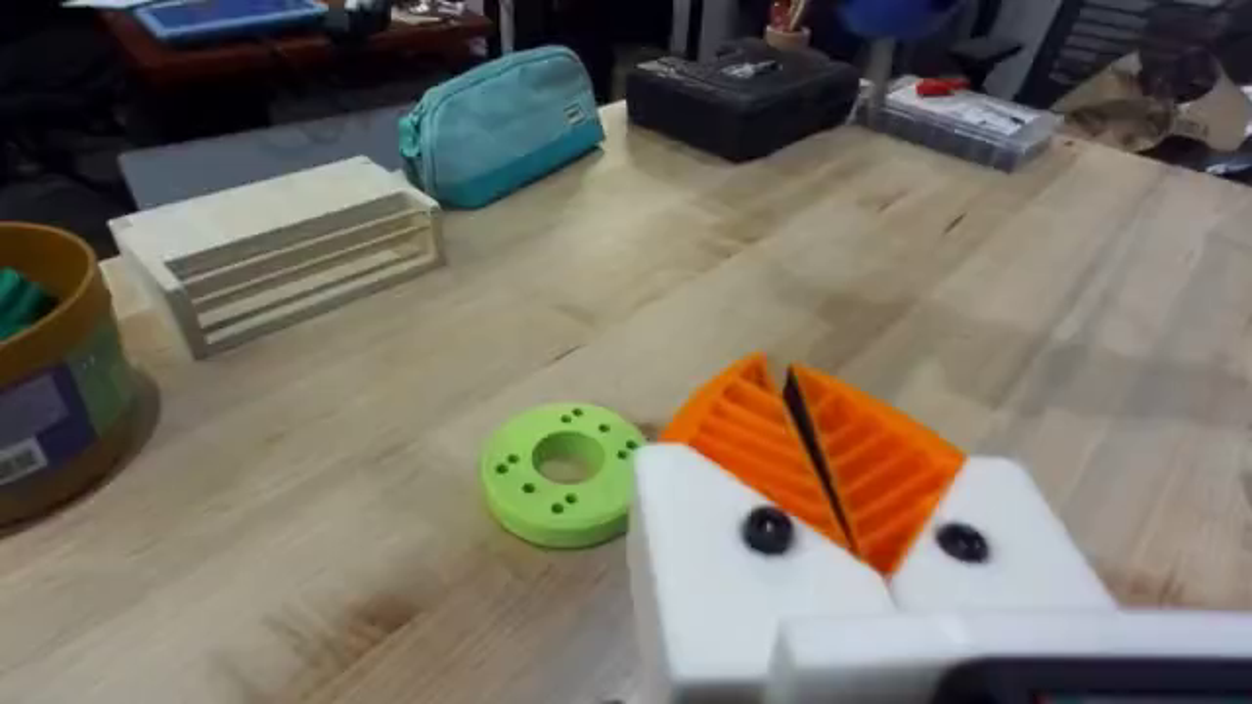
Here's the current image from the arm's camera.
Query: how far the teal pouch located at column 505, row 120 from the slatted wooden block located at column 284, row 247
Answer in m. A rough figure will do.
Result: 0.24 m.
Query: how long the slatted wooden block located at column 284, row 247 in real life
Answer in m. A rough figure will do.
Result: 0.18 m.
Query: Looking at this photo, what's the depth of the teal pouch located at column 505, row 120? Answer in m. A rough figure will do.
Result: 0.63 m.
